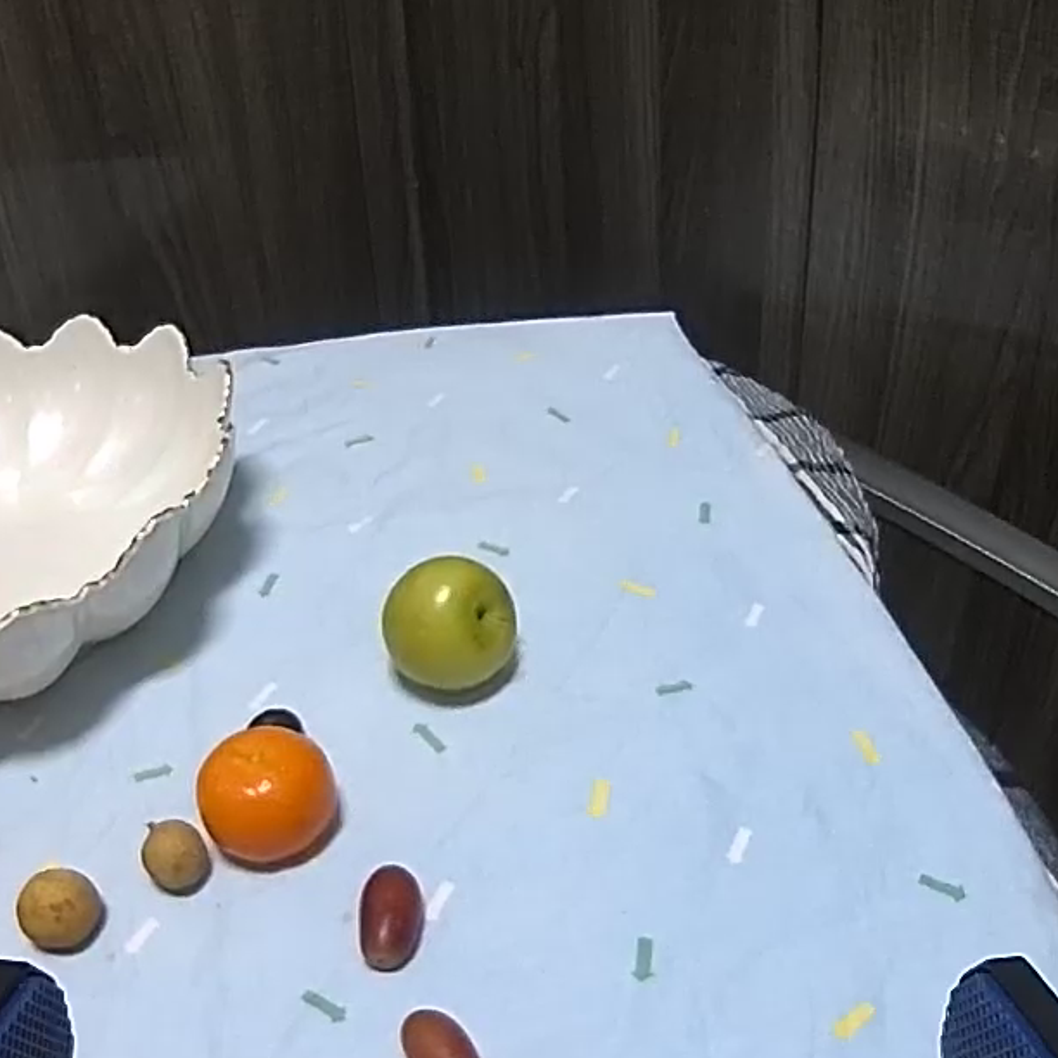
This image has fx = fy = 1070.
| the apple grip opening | 0.047 m |
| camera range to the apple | 0.369 m |
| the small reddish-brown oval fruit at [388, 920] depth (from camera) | 0.304 m |
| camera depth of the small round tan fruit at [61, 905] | 0.305 m |
